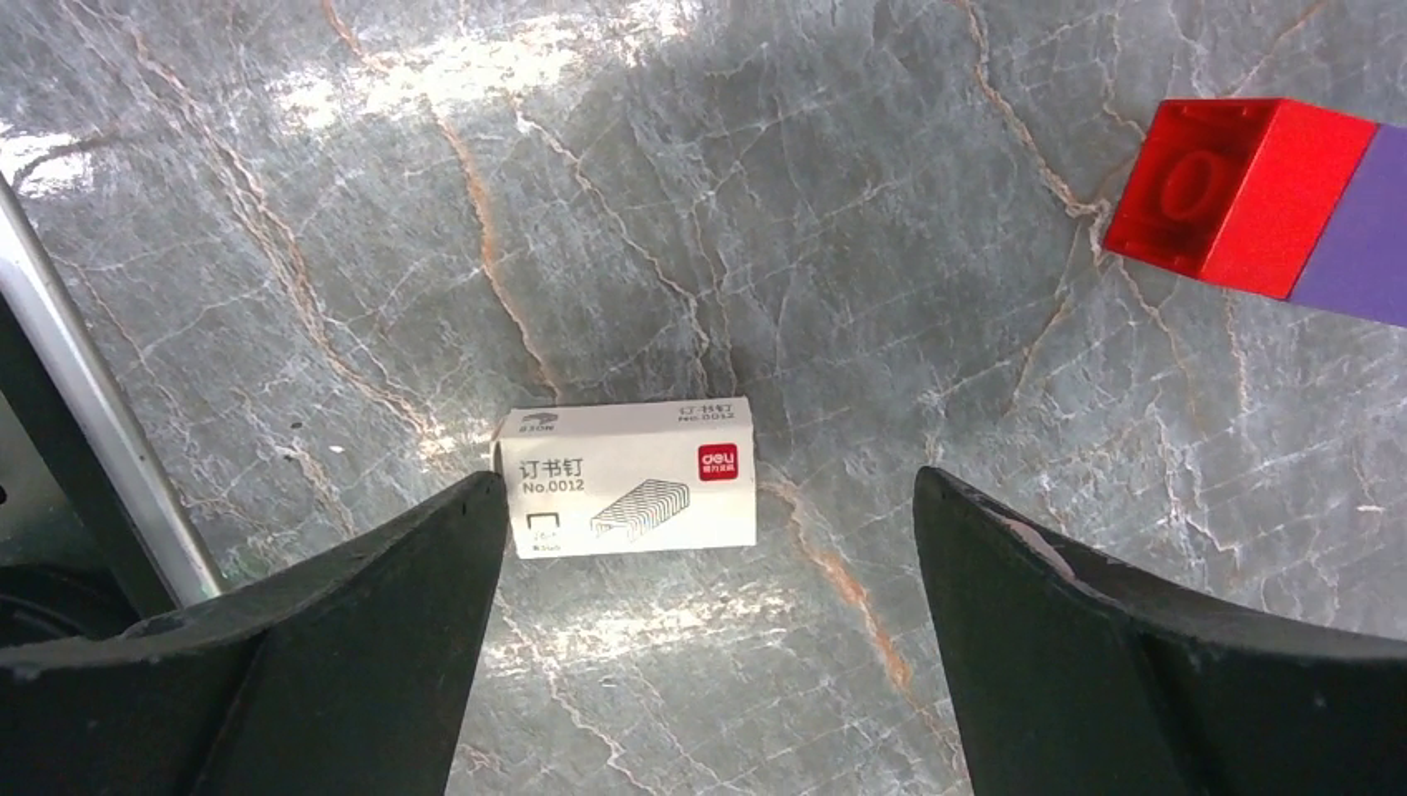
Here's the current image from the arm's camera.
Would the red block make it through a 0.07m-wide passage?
yes

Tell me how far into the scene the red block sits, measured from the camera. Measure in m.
0.123m or so.

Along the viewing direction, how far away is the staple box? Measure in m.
Its depth is about 0.151m.

